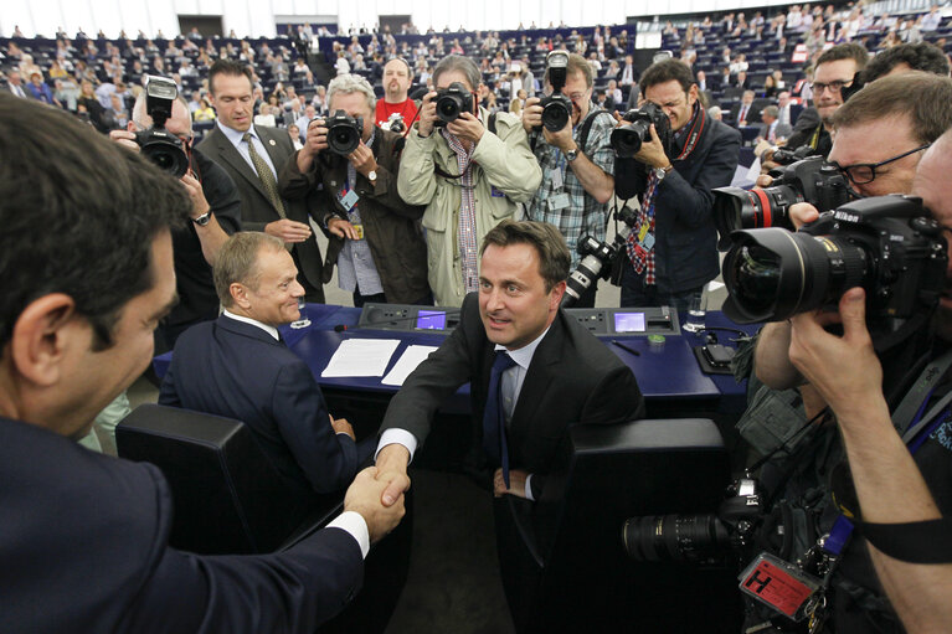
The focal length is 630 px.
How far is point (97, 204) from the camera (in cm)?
74.8
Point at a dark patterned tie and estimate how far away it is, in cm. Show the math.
Location: (497, 415)
Edges: (499, 350), (507, 488)
Apparent size = sqrt((507 - 499)^2 + (488 - 350)^2) = 138 px
True size: about 36.3 cm
Distance from the camera = focal length * true size / apparent size = 630 * 36.3 / 138 = 165.7 cm
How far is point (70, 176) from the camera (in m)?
0.730
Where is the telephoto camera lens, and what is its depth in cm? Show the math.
Location: (677, 539)
Edges: (623, 536), (730, 540)
Apparent size = sqrt((730 - 623)^2 + (540 - 536)^2) = 107 px
True size: about 20.4 cm
Distance from the camera = focal length * true size / apparent size = 630 * 20.4 / 107 = 120.1 cm
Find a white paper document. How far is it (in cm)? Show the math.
Location: (360, 357)
Edges: (320, 374), (399, 344)
Apparent size = sqrt((399 - 320)^2 + (374 - 344)^2) = 85 px
True size: about 26.9 cm
Distance from the camera = focal length * true size / apparent size = 630 * 26.9 / 85 = 199.4 cm
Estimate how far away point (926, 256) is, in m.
0.934
